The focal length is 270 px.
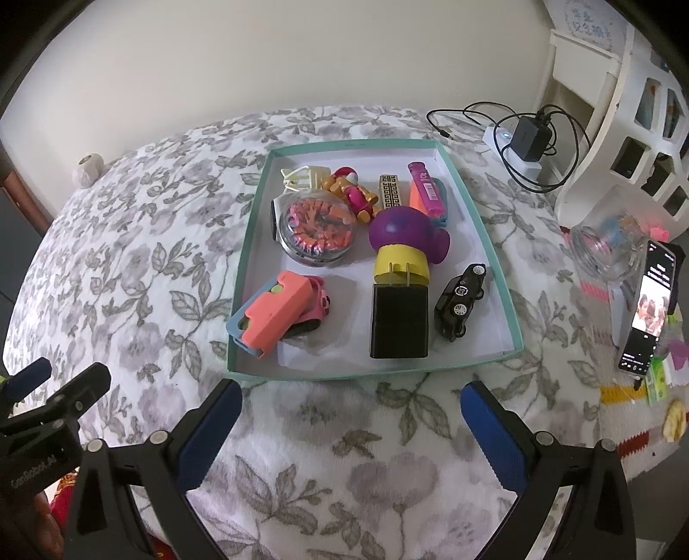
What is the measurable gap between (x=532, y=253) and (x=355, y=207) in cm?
21.2

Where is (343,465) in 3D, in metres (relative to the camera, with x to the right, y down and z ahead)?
(-0.004, 0.122, 0.174)

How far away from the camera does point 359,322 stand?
22.4 cm

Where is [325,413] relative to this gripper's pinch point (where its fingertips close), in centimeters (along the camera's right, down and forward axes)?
(-2.0, 4.9, 6.4)

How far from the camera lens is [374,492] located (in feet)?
0.536

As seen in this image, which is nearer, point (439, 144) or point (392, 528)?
point (392, 528)

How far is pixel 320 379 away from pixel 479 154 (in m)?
0.403

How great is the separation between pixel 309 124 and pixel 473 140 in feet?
0.934

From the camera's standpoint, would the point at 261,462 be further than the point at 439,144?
No

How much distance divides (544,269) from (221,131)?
61.4 cm

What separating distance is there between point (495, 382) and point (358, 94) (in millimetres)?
559

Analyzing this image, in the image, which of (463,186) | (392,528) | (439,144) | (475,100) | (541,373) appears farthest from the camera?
(475,100)

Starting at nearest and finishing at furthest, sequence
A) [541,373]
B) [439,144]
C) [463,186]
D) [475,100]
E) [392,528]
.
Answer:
[392,528], [541,373], [463,186], [439,144], [475,100]

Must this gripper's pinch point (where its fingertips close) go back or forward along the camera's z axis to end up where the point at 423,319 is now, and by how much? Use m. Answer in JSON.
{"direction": "forward", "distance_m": 0.050}

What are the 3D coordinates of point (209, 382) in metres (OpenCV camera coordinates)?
(-0.125, 0.070, 0.205)

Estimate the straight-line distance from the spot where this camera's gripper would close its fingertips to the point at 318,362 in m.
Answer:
0.086

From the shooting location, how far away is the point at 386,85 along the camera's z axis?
0.402m

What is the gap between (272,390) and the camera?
203mm

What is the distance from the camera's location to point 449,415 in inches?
7.37

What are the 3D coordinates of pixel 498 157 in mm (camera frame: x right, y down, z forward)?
(245, -240, 339)

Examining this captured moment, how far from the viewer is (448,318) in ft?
0.627

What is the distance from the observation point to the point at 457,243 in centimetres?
25.6

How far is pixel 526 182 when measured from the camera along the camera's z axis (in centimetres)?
31.0

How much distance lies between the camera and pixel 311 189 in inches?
10.01

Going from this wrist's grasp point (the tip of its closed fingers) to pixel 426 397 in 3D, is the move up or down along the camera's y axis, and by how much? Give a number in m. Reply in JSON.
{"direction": "down", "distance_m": 0.038}

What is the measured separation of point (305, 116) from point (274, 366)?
1.493 ft

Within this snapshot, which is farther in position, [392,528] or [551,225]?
[551,225]
